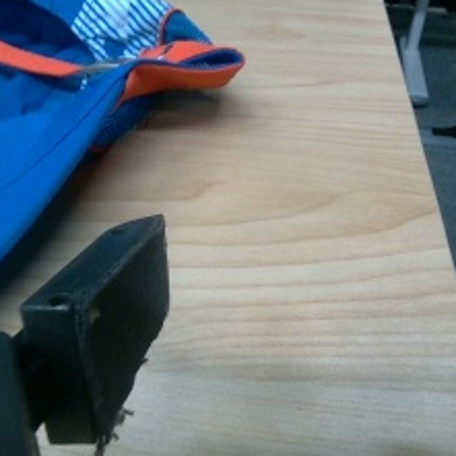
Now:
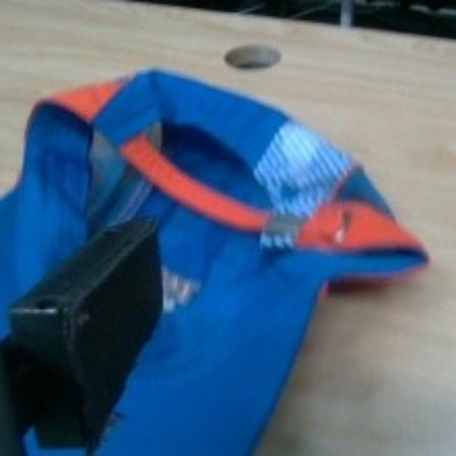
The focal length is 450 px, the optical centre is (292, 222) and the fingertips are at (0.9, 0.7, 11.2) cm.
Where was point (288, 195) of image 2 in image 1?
[112, 48]
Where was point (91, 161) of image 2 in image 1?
out of view
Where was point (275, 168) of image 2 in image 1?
[94, 21]
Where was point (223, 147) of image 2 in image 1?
[39, 12]
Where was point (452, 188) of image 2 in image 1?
[285, 51]
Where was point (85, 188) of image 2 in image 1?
out of view
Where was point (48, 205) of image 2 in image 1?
out of view
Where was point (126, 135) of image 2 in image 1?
out of view
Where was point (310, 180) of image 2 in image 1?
[131, 27]
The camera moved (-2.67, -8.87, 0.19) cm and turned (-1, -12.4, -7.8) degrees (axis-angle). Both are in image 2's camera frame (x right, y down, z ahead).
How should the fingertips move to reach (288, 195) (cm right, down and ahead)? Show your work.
Match in image 1: (112, 48)
Lens distortion: small
Corrected for the turn = (112, 48) rotated by (1, 12.4, 7.8) degrees = (240, 33)
Disparity in y = 33 - 195 = -162 px
Pixels from centre = 33 - 222 = -189 px
Depth = (focal length × move down - pixels from centre × move ahead) / disparity = (450 × (-8.87) - (-189) × 0.19) / (-162) = (-3991.5 - (-35.91)) / (-162) = -3955.59 / (-162) = 24.4 cm
Right of the camera = (x - centre x) × depth / focal length = (288 - 292) × 24.4 / 450 = -0.2 cm
Down from the camera = (y - centre y) × depth / focal length = (195 - 222) × 24.4 / 450 = -1.5 cm
From the fingertips = (right, down, depth) - fingertips = (-0.2, -1.5, 24.4) - (0.9, 0.7, 11.2) = (-1.1, -2.2, 13.2) cm
If I closed now, would that point be between the fingertips? no
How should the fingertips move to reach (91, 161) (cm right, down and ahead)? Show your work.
Match in image 1: out of view, so can't triangulate
Estimated depth ≈ 24.6 cm
Right of the camera = (x - centre x) × depth / focal length = (91 - 292) × 24.6 / 450 = -11.0 cm
Down from the camera = (y - centre y) × depth / focal length = (161 - 222) × 24.6 / 450 = -3.3 cm
From the fingertips = (right, down, depth) - fingertips = (-11.0, -3.3, 24.6) - (0.9, 0.7, 11.2) = (-11.9, -4.0, 13.4) cm
If I closed now, would that point be between the fingertips? no
